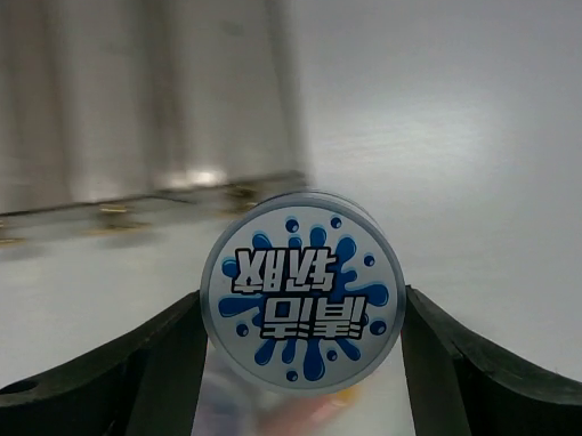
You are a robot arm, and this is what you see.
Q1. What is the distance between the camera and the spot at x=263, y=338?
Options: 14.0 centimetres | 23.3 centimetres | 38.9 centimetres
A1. 14.0 centimetres

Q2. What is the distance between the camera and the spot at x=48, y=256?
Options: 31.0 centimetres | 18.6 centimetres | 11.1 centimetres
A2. 31.0 centimetres

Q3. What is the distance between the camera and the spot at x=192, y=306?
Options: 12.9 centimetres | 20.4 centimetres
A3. 12.9 centimetres

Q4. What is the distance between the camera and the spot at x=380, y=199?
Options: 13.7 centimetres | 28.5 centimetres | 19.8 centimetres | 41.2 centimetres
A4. 28.5 centimetres

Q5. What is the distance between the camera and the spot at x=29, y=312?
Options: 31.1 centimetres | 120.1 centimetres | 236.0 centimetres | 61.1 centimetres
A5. 31.1 centimetres

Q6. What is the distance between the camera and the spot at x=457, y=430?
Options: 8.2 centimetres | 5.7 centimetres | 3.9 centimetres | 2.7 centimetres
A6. 8.2 centimetres

